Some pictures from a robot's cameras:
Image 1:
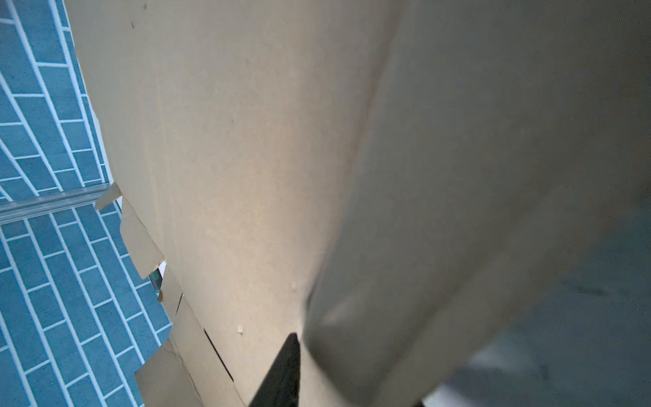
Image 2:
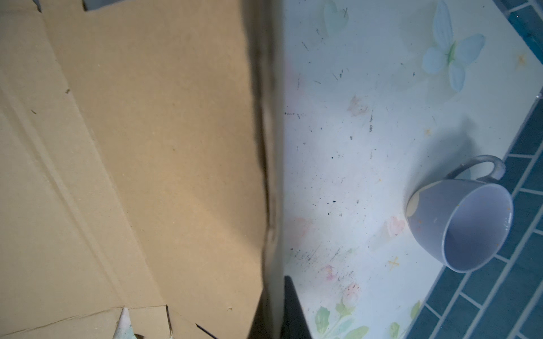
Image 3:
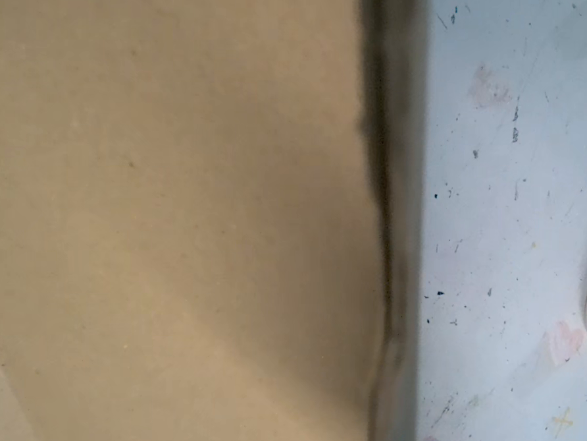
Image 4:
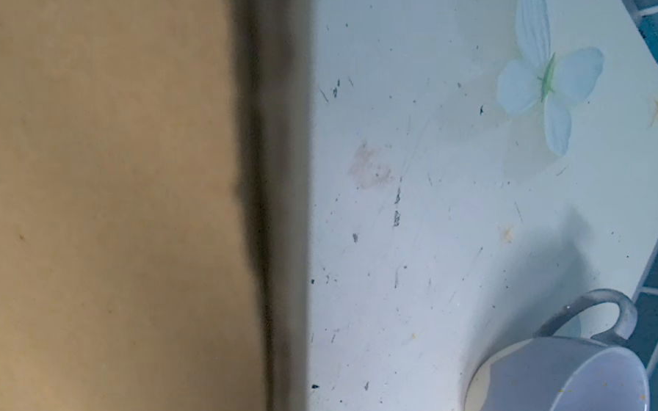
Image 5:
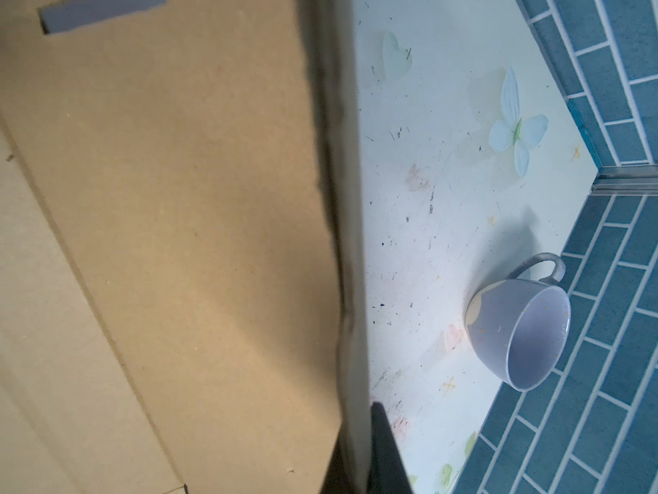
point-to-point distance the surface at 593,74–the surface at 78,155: 529 mm.
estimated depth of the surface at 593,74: 338 mm.
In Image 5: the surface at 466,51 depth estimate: 280 mm.
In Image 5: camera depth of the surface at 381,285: 286 mm.
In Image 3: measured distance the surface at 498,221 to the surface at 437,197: 51 mm.
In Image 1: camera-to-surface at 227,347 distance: 174 mm.
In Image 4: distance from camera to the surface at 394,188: 320 mm.
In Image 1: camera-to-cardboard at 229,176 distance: 109 mm.
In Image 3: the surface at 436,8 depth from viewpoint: 248 mm.
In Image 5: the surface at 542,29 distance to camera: 334 mm.
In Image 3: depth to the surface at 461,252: 279 mm.
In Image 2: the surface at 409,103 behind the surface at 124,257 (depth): 91 mm.
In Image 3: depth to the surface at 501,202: 278 mm.
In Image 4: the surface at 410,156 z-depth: 326 mm.
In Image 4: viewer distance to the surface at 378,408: 319 mm.
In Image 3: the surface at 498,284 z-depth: 289 mm.
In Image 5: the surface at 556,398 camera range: 387 mm.
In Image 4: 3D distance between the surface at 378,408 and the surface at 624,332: 167 mm.
